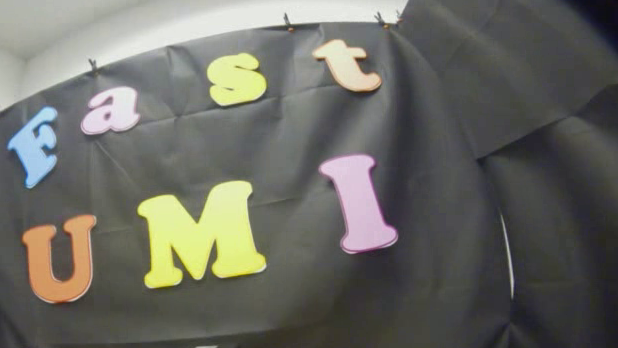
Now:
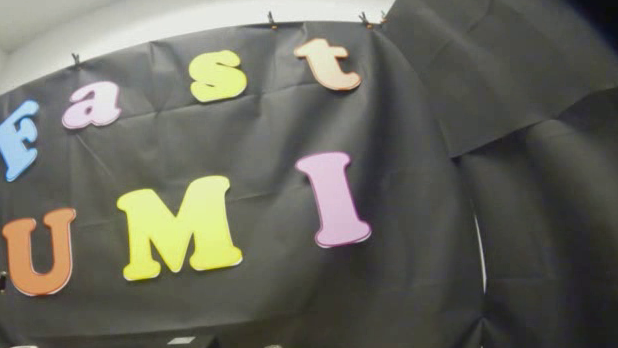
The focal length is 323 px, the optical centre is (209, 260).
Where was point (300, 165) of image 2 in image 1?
[324, 169]
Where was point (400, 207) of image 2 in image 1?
[426, 211]
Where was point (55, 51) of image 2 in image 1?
[72, 57]
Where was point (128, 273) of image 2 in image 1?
[149, 280]
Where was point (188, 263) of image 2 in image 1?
[210, 270]
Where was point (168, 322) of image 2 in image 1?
[190, 330]
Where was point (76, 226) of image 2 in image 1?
[96, 233]
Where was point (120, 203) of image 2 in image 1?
[141, 209]
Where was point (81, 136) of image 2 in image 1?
[100, 142]
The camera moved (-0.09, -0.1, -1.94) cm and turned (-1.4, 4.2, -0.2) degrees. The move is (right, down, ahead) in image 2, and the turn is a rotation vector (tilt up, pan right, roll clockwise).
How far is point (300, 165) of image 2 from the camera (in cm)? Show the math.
Match in image 1: (324, 169)
Lens distortion: too large to triangulate
Depth by eye ≈ 86.4 cm
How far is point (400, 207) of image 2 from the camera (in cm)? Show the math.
Match in image 1: (426, 211)
Lens distortion: too large to triangulate
Depth by eye ≈ 80.7 cm
